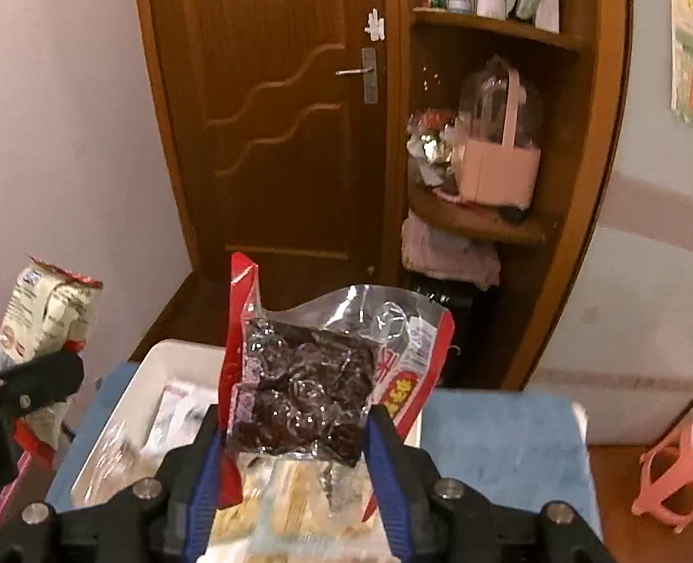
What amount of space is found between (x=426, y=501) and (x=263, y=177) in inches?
56.81

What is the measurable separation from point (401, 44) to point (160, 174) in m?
1.008

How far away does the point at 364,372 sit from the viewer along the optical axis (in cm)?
11.3

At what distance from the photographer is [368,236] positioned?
150.5cm

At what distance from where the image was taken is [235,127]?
1.296 meters

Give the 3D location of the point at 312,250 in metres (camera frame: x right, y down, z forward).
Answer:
(-0.137, -0.127, 1.579)

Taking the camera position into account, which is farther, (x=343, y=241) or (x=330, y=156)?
(x=343, y=241)

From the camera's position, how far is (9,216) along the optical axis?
682 millimetres

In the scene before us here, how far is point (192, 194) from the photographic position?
58.79 inches

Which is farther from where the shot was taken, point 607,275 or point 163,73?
point 163,73

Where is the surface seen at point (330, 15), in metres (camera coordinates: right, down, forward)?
(-0.021, -0.845, 1.020)

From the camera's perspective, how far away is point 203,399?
0.417m

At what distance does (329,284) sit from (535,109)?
114.0 cm

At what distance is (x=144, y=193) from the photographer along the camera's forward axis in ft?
4.162

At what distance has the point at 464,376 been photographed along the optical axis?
1283 millimetres

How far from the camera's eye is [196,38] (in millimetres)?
1090

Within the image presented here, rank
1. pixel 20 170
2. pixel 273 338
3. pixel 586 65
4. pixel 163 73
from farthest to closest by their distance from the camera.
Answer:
pixel 163 73, pixel 20 170, pixel 586 65, pixel 273 338

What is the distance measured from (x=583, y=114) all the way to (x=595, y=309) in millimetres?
442

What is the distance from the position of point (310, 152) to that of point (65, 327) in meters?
1.301

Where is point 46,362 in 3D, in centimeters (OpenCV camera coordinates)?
(-10.9, 2.8, 10.9)

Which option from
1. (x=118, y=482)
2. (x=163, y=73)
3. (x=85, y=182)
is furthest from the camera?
(x=163, y=73)

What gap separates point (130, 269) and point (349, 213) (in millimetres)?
838

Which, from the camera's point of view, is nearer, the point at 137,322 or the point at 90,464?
the point at 90,464
